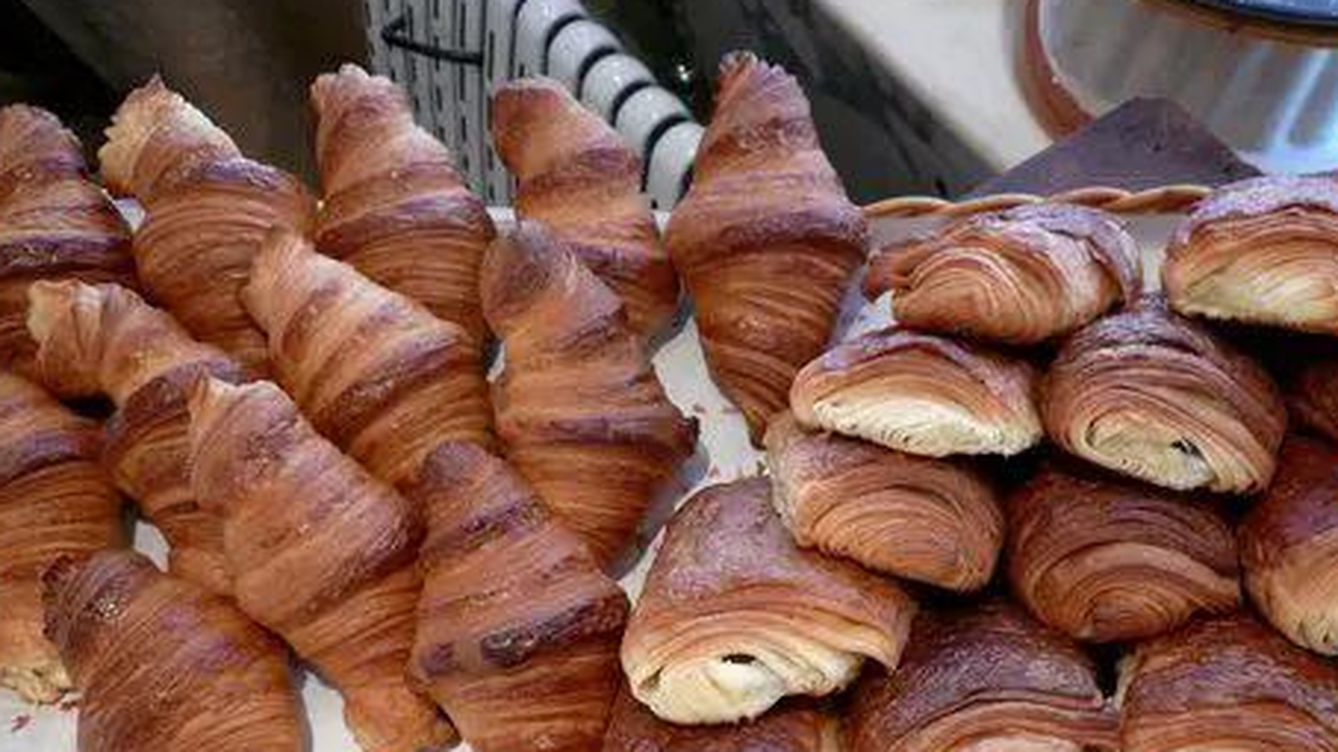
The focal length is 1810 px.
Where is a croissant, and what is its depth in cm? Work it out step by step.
Position in the image: (764, 237)
Edge pixels: (755, 57), (761, 440)
Span in pixels = √((761 − 755)² + (440 − 57)²) = 383 px
Physical span ≈ 14.8 cm
Depth = focal length × physical span / span in pixels = 1810 × 14.8 / 383 = 69.9 cm
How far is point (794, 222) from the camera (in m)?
0.686
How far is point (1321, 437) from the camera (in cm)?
60.5
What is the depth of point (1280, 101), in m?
0.921
